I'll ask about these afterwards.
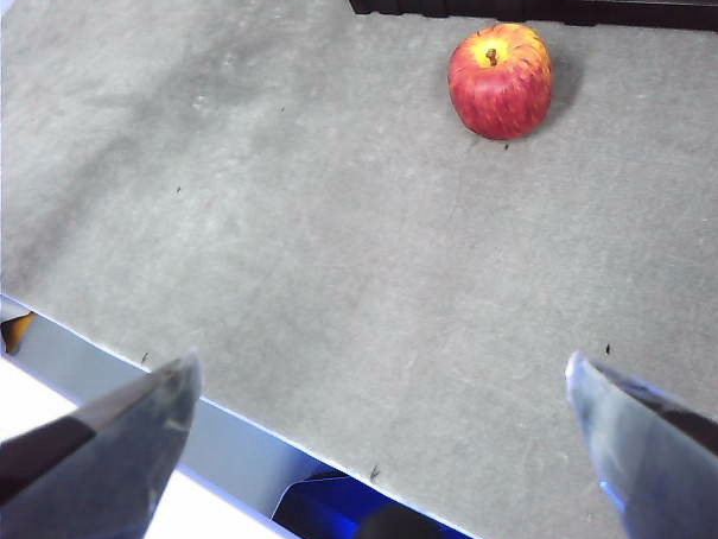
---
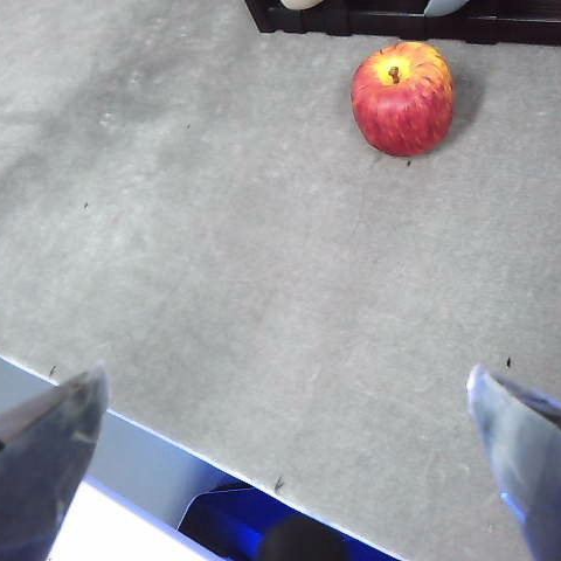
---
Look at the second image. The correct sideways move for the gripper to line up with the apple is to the right.
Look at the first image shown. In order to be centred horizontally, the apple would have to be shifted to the left.
